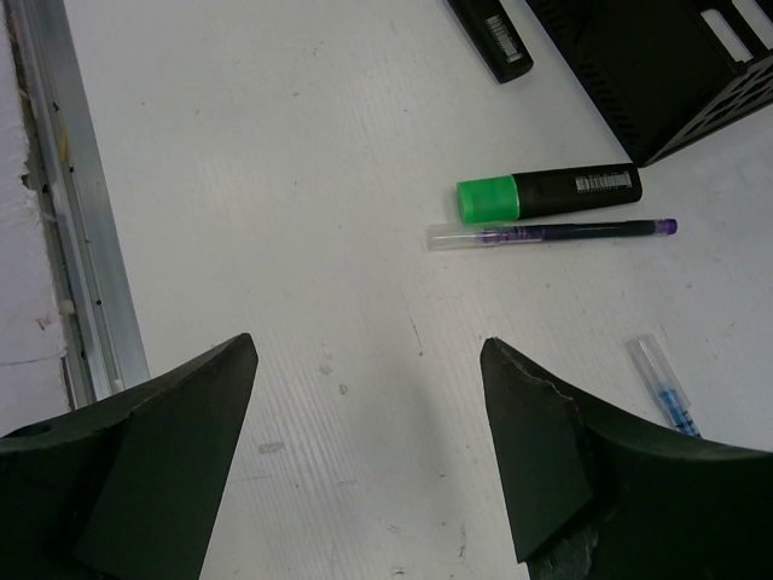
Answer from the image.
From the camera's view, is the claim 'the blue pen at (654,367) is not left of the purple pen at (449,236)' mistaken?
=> No.
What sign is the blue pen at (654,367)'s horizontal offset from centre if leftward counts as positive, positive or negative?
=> Negative.
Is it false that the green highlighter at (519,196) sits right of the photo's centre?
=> No.
